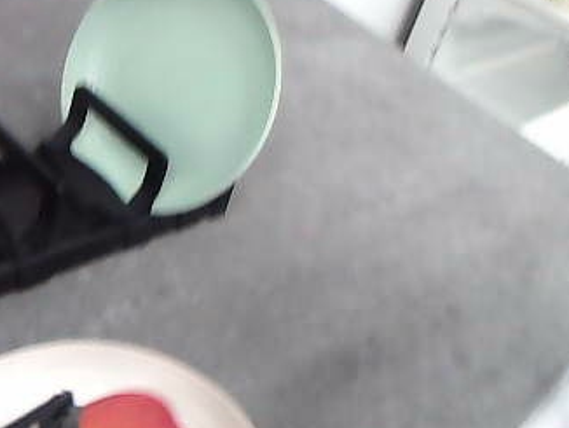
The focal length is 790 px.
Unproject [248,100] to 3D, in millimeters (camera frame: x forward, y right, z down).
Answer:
(621, -27, -88)

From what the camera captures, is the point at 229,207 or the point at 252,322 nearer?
the point at 252,322

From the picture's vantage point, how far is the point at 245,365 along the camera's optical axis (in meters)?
0.57

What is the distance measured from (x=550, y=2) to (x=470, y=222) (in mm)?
1086

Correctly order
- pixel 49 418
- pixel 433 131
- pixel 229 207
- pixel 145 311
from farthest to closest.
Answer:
pixel 433 131 > pixel 229 207 > pixel 145 311 > pixel 49 418

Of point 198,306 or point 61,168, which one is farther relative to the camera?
point 61,168

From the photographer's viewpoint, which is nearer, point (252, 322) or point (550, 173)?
point (252, 322)

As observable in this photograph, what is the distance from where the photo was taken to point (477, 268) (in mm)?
763

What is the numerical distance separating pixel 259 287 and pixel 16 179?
0.20m

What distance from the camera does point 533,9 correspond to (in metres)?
1.73

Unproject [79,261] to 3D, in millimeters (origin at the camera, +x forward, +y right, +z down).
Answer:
(600, -150, 35)

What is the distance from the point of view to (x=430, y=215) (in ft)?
2.66

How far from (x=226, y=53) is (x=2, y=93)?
0.23 m

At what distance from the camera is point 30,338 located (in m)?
0.54

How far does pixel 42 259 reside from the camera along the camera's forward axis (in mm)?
567

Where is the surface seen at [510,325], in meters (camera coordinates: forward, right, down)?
(0.707, 0.206, 0.102)

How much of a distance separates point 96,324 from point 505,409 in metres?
0.32

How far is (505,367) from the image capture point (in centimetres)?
65.9

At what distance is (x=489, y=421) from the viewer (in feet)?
1.98

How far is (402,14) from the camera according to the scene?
6.101 ft

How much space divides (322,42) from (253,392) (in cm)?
63.0

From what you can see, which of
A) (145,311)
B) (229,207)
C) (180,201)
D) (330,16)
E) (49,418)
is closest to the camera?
(49,418)
